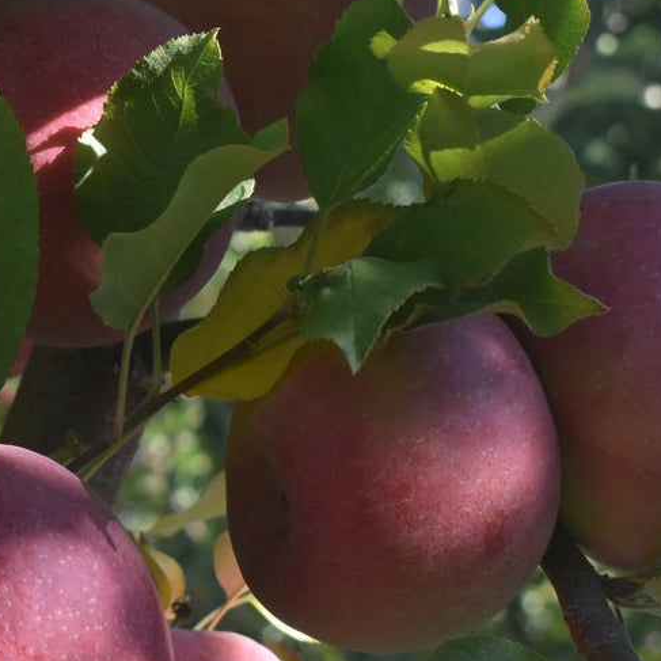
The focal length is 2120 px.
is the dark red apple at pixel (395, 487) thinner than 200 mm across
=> Yes.
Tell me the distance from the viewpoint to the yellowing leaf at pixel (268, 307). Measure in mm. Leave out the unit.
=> 453
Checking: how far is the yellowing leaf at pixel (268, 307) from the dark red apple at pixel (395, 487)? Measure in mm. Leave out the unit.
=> 47
